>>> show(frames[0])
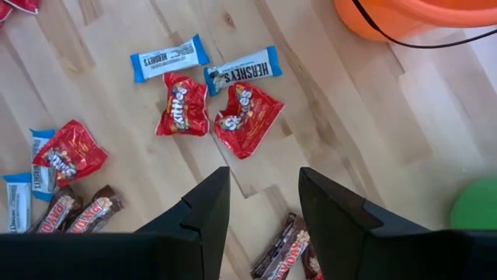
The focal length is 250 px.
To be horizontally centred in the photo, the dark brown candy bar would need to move right.
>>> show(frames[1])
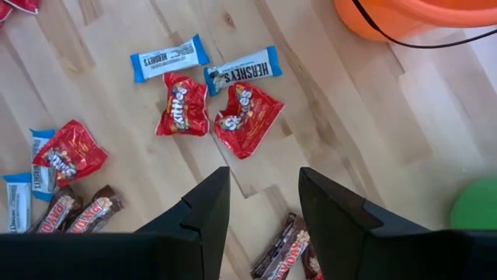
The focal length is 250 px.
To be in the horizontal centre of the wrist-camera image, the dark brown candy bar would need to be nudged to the right.
